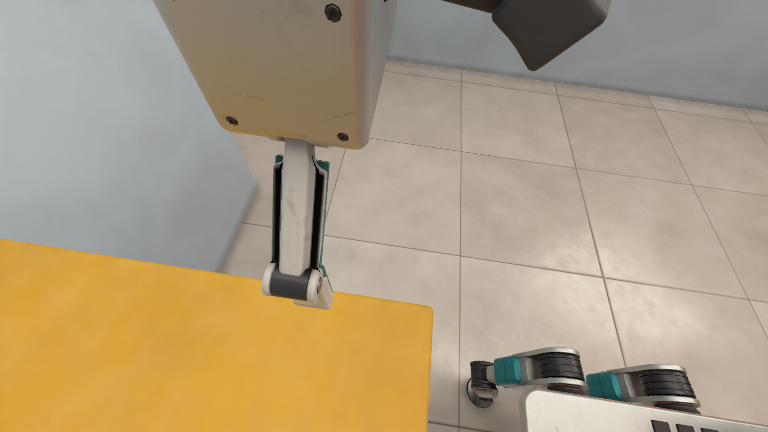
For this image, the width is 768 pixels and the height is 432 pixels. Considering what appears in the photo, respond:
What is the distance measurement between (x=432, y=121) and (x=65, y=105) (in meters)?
1.451

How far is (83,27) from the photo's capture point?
1.860ft

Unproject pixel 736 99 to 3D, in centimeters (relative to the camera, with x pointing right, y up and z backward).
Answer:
(220.5, 72.9, -185.9)

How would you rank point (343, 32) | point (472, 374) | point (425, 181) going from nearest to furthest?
1. point (343, 32)
2. point (472, 374)
3. point (425, 181)

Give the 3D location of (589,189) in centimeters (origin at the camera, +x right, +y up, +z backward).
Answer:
(102.7, 13.2, -148.4)

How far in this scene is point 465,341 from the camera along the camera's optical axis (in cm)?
108.4

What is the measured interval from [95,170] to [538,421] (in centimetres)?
98.6

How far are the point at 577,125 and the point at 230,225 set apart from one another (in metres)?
1.905

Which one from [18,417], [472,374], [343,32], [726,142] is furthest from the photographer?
[726,142]

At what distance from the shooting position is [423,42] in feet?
6.004

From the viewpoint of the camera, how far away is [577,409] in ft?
1.682

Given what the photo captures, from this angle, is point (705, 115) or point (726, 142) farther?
point (705, 115)

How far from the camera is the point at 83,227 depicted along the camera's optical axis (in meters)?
0.623

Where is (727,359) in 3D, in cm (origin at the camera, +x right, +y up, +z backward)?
(127.7, -53.4, -110.4)

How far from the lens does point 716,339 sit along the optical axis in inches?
44.88

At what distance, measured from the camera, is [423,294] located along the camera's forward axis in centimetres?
116.4

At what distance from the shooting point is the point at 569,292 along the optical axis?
1203 mm

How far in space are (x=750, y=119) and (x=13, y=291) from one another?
315.9cm

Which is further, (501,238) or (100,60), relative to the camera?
(501,238)

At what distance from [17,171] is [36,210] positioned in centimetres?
7.4

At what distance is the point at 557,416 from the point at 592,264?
3.221 feet

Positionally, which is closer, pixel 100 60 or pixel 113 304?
pixel 113 304

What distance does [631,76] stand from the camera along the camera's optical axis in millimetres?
1829
